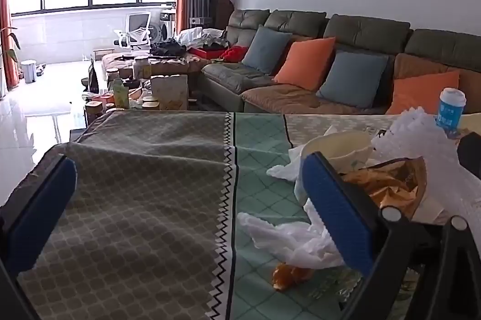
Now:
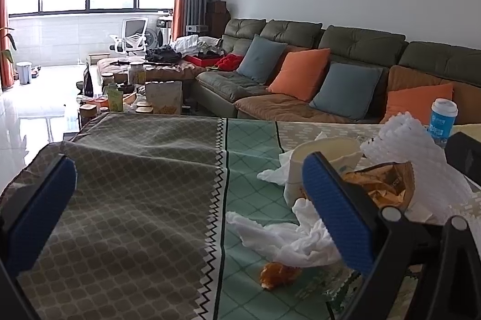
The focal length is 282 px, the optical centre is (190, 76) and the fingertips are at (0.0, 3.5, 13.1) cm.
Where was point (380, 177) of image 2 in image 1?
[393, 173]
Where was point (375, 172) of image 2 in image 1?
[387, 167]
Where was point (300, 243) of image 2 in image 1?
[314, 245]
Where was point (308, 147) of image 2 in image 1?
[316, 143]
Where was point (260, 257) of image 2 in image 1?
[272, 257]
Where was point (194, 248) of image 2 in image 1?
[205, 249]
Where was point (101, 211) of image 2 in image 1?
[109, 213]
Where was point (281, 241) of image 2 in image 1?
[294, 242]
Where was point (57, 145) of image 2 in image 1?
[63, 146]
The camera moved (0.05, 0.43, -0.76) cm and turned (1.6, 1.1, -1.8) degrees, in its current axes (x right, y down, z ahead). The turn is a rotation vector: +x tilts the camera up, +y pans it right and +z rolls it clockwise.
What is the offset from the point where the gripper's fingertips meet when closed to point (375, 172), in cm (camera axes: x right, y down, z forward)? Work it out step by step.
Same point in image 1: (387, 167)
Lens distortion: too large to triangulate
Estimated depth ≈ 17.6 cm
Right of the camera ≈ 14.4 cm
Down from the camera ≈ 7.5 cm
Offset = (right, down, depth) − fingertips = (14.4, 7.5, 17.6) − (0.0, 3.5, 13.1) = (14.4, 4.0, 4.5) cm
Would the fingertips close on that exact spot? no
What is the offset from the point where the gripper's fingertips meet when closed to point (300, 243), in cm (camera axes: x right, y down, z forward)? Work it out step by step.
Same point in image 1: (314, 245)
Lens distortion: too large to triangulate
Estimated depth ≈ 14.1 cm
Right of the camera ≈ 6.8 cm
Down from the camera ≈ 10.3 cm
Offset = (right, down, depth) − fingertips = (6.8, 10.3, 14.1) − (0.0, 3.5, 13.1) = (6.8, 6.8, 1.0) cm
Would the fingertips close on that exact spot? no
